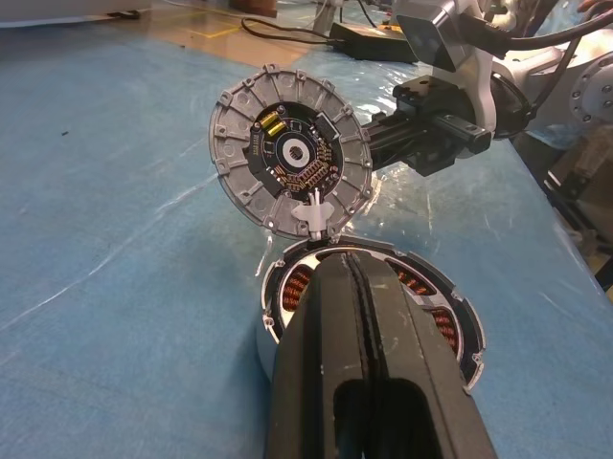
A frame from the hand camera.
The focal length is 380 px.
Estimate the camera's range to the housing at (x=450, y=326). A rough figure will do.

Measured from the camera, the housing at (x=450, y=326) is 16 cm away.

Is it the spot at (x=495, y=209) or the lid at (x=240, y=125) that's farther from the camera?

In this photo, of the spot at (x=495, y=209) and the lid at (x=240, y=125), the more distant one is the spot at (x=495, y=209).

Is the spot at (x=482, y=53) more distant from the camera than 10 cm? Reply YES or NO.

YES

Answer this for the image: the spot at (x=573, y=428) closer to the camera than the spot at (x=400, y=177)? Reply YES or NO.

YES

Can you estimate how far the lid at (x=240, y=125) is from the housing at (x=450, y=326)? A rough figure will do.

The vector from the housing at (x=450, y=326) to the lid at (x=240, y=125) has a length of 13 cm.

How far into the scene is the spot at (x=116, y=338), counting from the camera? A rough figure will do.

The spot at (x=116, y=338) appears at a camera distance of 16 cm.

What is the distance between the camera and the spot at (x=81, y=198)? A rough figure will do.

The scene depth at the spot at (x=81, y=198) is 23 cm.

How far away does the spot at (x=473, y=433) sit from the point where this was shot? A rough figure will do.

Measured from the camera, the spot at (x=473, y=433) is 6 cm away.

